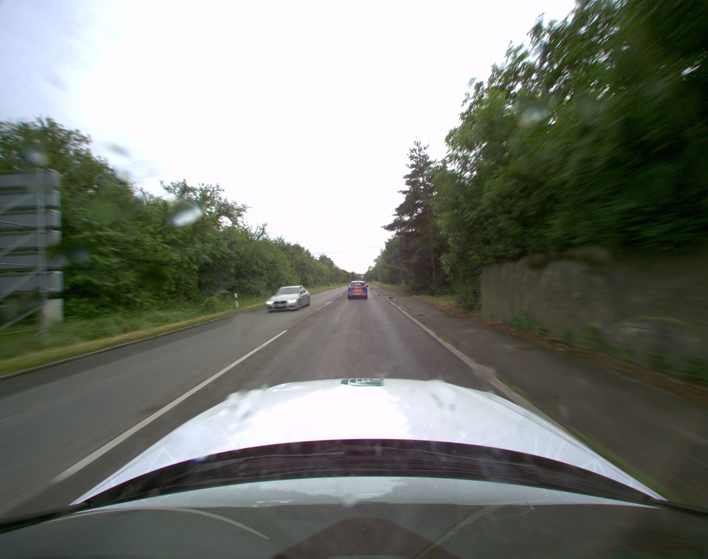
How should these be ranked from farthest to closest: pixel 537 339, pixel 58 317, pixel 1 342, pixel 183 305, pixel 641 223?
pixel 183 305
pixel 58 317
pixel 1 342
pixel 537 339
pixel 641 223

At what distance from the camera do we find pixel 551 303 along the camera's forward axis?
5.76m

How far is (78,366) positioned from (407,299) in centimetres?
1701

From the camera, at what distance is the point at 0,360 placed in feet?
19.8

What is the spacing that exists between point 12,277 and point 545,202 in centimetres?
1370

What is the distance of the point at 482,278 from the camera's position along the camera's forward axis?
29.1 ft

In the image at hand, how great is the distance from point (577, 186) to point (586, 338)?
2.66m

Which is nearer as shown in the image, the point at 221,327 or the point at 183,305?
the point at 221,327

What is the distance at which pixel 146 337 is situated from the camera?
8414mm

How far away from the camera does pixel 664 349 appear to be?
142 inches

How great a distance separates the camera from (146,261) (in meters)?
15.4

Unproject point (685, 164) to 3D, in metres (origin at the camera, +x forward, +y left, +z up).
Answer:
(3.07, -3.78, 1.30)

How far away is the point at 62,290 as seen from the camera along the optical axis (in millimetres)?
7307

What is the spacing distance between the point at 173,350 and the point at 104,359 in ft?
4.73

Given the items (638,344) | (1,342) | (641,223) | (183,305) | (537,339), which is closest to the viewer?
(641,223)

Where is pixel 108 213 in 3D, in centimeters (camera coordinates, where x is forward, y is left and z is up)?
(1094, 1036, 263)

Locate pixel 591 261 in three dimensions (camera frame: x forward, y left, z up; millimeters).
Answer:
(4835, -4241, 293)

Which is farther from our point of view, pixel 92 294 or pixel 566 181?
pixel 92 294

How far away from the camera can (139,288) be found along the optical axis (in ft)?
47.9

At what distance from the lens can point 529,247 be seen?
21.1 ft

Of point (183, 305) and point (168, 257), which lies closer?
point (168, 257)

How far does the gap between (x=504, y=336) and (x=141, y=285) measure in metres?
17.0

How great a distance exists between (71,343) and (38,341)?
0.63m
